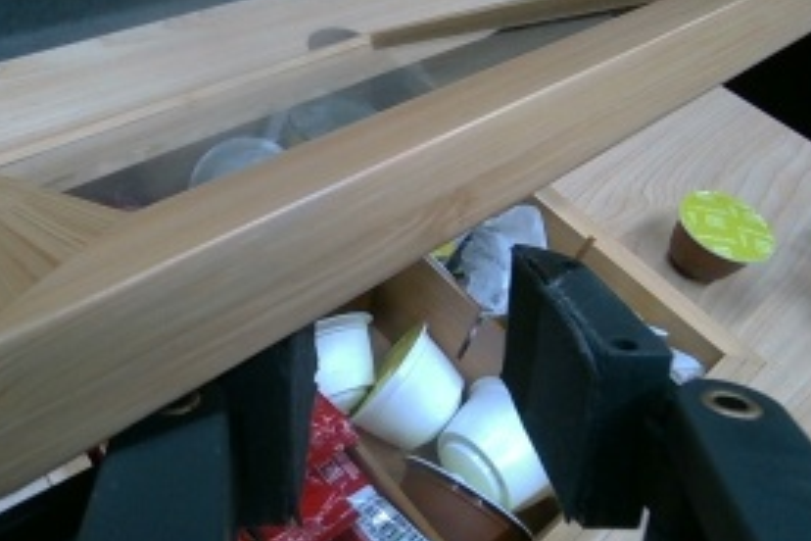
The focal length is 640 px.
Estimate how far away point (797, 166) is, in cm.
45.7
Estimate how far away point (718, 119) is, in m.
0.481
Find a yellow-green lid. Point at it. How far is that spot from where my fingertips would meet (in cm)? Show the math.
Where the fingertips would meet: pixel (407, 298), depth ≈ 11.2 cm
Yellow-green lid: pixel (724, 224), depth ≈ 34.6 cm
Ahead = object depth - fingertip depth = 34.6 - 11.2 = 23.4 cm
Right of the fingertips ≈ 19.6 cm
Down from the fingertips ≈ -2.6 cm
Distance = √(ahead² + right² + down²) = √(23.4² + 19.6² + (-2.6)²) = 30.6 cm
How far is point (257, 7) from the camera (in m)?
0.492
